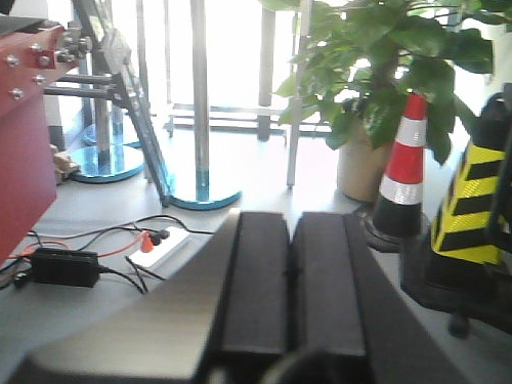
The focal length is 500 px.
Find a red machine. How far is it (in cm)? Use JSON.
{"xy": [16, 55], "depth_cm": 81.0}
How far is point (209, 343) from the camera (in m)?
0.070
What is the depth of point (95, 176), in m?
1.954
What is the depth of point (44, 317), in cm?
128.5
